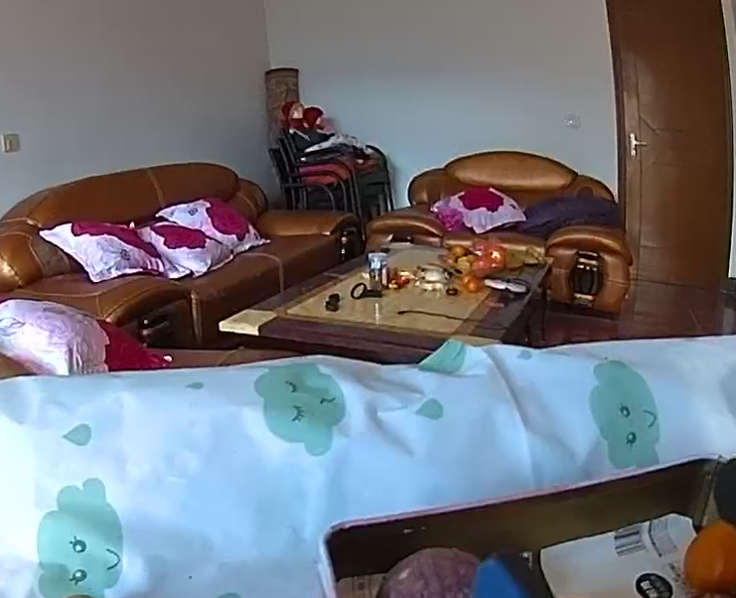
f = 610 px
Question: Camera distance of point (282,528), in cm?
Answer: 26.1

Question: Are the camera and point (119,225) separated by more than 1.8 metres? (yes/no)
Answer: yes

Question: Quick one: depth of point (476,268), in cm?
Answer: 211.7

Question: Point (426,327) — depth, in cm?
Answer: 163.1

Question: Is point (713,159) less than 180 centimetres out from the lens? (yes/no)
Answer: no

